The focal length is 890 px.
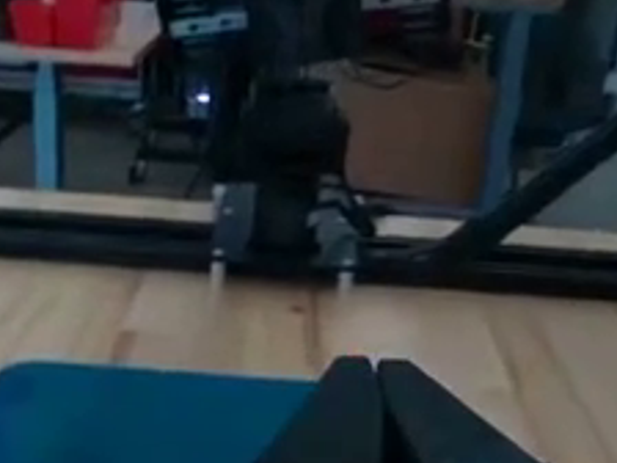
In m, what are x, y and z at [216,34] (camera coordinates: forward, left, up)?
(0.573, 0.059, 0.126)

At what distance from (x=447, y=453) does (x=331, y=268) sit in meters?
0.673

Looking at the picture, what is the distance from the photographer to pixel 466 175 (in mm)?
2411

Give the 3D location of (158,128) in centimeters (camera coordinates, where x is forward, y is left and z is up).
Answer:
(376.9, 63.2, 43.3)

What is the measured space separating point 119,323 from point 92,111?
3909mm

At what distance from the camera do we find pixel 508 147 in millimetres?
2384

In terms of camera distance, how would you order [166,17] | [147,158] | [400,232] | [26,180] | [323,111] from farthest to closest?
1. [147,158]
2. [26,180]
3. [400,232]
4. [323,111]
5. [166,17]

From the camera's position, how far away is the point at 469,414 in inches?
3.49

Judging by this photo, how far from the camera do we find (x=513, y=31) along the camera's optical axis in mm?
2282

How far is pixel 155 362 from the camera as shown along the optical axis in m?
0.606

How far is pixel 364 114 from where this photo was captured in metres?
2.364

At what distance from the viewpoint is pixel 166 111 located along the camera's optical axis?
12.338 feet

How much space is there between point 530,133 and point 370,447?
2.806 m

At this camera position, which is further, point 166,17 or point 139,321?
point 139,321

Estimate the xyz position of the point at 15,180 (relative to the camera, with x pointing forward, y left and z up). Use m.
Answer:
(3.325, 1.095, 0.189)

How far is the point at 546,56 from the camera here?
291.0cm

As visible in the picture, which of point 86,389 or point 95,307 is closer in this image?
point 86,389

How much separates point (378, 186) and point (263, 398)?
78.62 inches

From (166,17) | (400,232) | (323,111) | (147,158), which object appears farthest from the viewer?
(147,158)

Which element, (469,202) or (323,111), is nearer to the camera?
(323,111)

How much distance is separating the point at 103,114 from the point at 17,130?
1.685 feet

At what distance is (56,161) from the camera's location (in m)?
2.545

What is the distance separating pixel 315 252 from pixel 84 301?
0.198 metres
